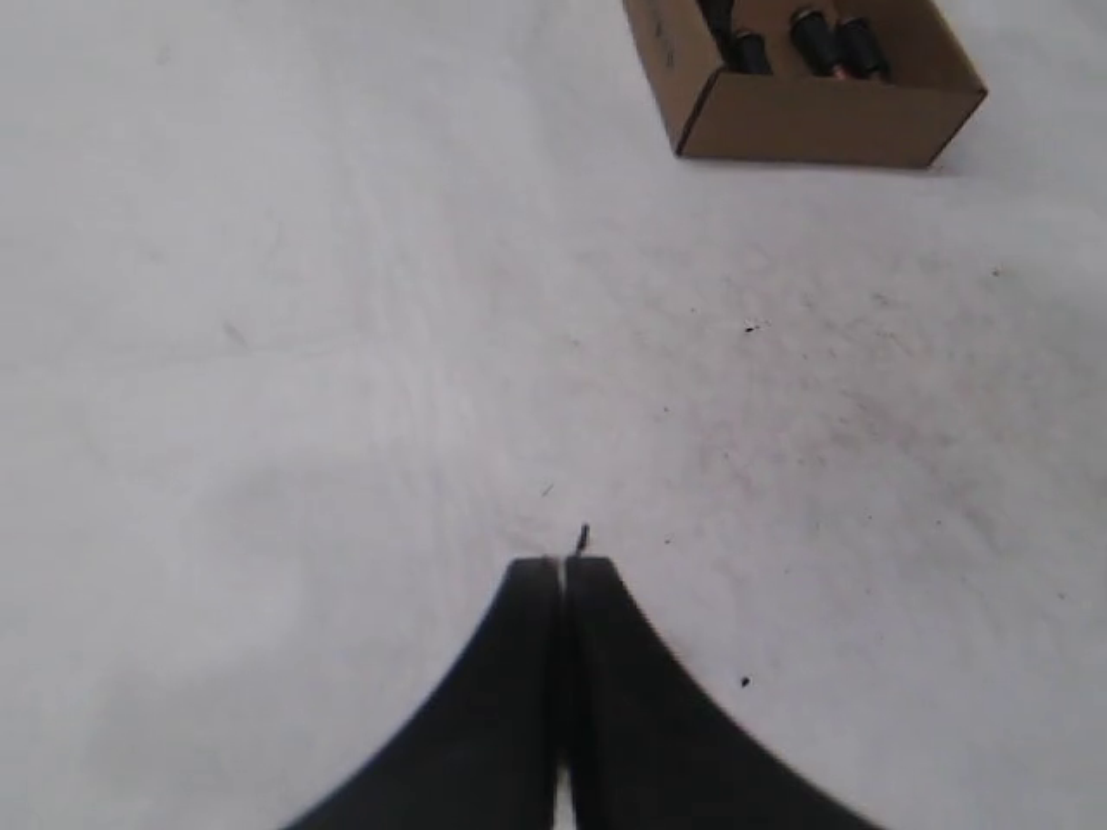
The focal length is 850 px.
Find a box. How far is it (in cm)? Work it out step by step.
Pixel: (815, 113)
Opposite edges: (649, 84), (983, 84)
Size in pixels = 983 - 649 = 334 px
Physical size ≈ 16.2 cm
Distance from the camera = focal length · physical size / size in pixels = 850 · 16.2 / 334 = 41.2 cm
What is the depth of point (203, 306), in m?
0.30
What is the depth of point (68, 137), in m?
0.32
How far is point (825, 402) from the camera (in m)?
0.34
